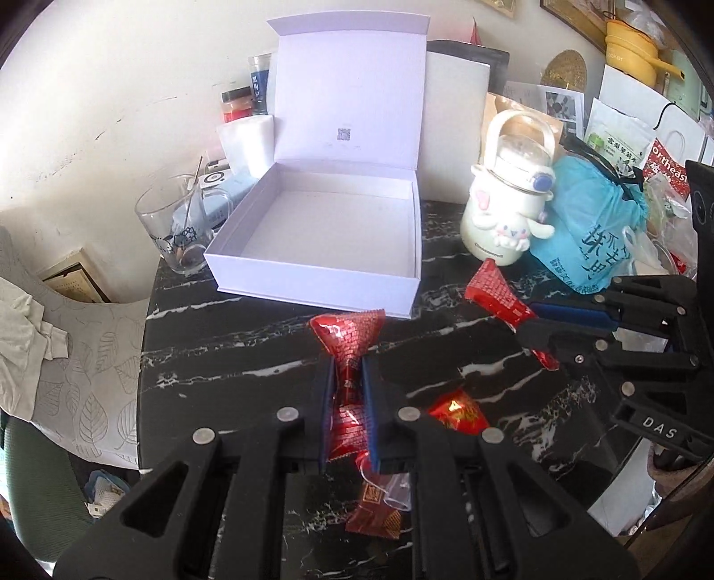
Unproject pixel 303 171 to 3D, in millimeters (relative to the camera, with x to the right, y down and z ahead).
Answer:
(-69, -181, 401)

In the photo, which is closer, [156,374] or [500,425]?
[500,425]

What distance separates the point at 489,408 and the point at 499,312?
13.7cm

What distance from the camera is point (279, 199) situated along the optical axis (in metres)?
0.413

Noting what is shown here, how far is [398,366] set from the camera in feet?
0.799

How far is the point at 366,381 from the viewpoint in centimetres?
9.3

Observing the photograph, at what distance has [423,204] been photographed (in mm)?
412

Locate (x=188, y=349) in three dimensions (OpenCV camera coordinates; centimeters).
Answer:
(-16.9, 6.7, 25.0)

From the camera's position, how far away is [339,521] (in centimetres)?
15.4

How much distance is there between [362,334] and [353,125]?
0.342 metres

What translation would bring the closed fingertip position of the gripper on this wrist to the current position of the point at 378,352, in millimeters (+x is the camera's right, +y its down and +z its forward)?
(29, 27, 123)

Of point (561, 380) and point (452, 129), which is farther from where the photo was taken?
point (452, 129)

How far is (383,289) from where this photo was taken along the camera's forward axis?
0.822 feet

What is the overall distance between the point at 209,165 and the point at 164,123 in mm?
160

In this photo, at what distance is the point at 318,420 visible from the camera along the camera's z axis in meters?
0.074

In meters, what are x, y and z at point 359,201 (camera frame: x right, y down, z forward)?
(0.018, -0.131, 0.407)

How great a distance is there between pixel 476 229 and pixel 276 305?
246 mm

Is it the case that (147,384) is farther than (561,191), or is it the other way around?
(561,191)

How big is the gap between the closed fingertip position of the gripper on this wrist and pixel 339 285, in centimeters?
13.1

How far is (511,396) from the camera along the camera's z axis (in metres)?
0.216

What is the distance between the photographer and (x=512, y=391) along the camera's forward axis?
0.720 ft

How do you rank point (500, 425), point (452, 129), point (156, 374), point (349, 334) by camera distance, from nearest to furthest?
point (349, 334) < point (500, 425) < point (156, 374) < point (452, 129)

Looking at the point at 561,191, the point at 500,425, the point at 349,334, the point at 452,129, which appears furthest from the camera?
the point at 452,129

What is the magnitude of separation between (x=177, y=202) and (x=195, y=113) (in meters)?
0.360

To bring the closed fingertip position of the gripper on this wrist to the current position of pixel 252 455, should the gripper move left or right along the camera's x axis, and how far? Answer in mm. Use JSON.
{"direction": "left", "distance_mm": 23}

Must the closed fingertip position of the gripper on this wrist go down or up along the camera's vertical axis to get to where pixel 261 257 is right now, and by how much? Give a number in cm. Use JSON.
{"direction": "up", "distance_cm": 7.2}

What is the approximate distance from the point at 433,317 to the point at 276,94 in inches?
15.29
